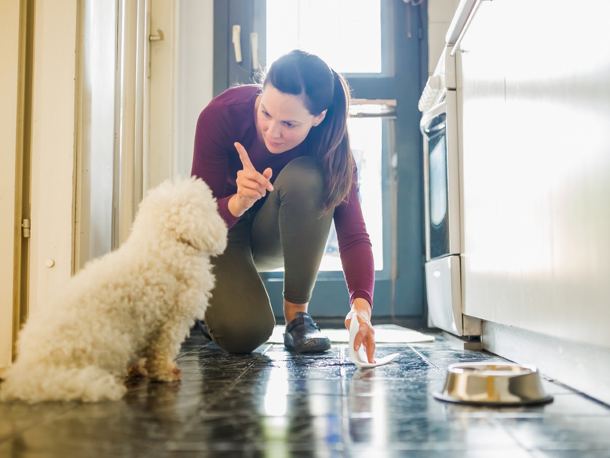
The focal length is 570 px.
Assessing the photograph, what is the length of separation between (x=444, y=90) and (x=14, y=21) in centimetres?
140

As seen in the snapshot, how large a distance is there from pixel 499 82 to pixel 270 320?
989 mm

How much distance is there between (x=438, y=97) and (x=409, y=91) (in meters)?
0.83

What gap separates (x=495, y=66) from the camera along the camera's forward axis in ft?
4.80

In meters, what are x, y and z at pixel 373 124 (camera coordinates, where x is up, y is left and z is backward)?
(0.55, -0.36, -3.01)

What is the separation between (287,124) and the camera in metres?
1.62

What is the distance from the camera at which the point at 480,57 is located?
1.64m

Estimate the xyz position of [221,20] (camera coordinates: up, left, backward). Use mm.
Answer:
(1075, 428, -2980)

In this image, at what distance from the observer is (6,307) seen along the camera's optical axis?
1.66 m

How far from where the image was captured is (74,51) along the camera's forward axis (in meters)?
1.72

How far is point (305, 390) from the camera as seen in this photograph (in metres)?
1.13

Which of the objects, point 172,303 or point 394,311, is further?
point 394,311

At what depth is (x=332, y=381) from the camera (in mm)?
1227

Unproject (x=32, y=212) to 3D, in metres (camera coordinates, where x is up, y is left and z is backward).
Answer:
(0.05, 0.79, -1.70)

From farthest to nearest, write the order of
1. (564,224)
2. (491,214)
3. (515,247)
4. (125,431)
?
(491,214)
(515,247)
(564,224)
(125,431)

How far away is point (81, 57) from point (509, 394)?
150 centimetres

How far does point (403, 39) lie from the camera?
300 cm

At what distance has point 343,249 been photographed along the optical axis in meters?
1.76

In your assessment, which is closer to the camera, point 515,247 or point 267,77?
point 515,247

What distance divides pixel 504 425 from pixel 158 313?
2.17 feet

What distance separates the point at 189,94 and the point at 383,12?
3.65 ft

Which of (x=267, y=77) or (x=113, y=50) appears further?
(x=113, y=50)

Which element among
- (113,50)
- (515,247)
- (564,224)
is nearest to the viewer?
(564,224)
